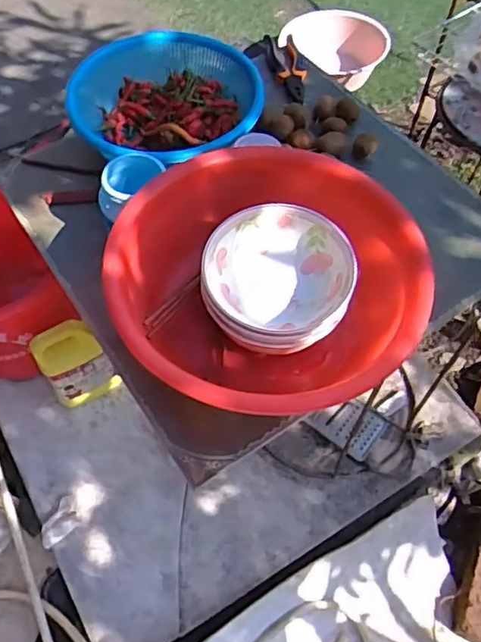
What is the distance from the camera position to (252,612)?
0.93 m

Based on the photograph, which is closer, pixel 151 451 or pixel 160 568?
pixel 160 568

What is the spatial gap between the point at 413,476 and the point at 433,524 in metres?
0.10

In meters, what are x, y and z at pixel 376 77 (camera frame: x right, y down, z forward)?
(0.419, -0.752, 1.788)

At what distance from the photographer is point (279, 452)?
1.09 metres

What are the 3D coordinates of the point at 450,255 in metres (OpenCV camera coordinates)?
(0.287, -0.089, 0.798)

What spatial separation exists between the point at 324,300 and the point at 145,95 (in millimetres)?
479

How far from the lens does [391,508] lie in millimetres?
1039

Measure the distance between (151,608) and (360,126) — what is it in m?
0.85

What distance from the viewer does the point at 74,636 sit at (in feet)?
2.98

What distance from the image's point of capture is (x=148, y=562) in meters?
0.97

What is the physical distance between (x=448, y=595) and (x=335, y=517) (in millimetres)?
258

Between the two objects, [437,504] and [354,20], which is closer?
[437,504]

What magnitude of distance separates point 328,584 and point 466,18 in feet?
3.76

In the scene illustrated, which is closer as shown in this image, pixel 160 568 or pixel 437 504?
pixel 160 568

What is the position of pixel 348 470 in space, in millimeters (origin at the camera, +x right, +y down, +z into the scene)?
(196, 270, 1055)

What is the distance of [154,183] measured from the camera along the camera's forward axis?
27.75 inches

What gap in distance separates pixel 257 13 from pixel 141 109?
4.384ft

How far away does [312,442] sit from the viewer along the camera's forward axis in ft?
3.60

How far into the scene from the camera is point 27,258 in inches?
42.11

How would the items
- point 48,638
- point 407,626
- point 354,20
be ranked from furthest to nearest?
1. point 354,20
2. point 407,626
3. point 48,638

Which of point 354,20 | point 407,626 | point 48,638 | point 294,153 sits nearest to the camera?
point 294,153

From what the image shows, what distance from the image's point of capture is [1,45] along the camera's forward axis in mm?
1960
